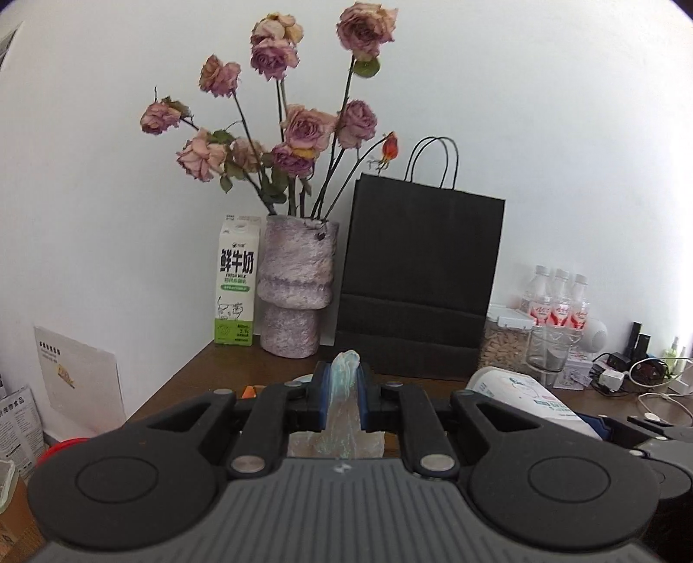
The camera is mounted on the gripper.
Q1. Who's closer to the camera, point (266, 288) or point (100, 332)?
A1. Point (266, 288) is the nearer one.

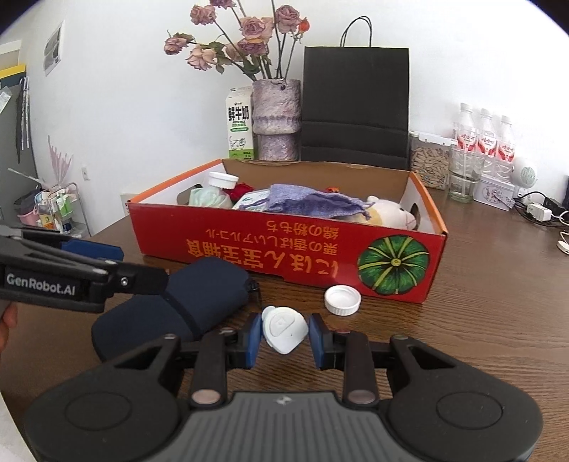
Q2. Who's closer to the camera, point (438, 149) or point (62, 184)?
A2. Point (438, 149) is the nearer one.

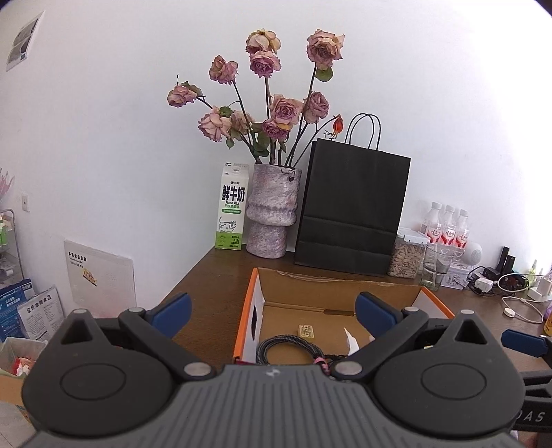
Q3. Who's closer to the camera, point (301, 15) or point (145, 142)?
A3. Point (301, 15) is the nearer one.

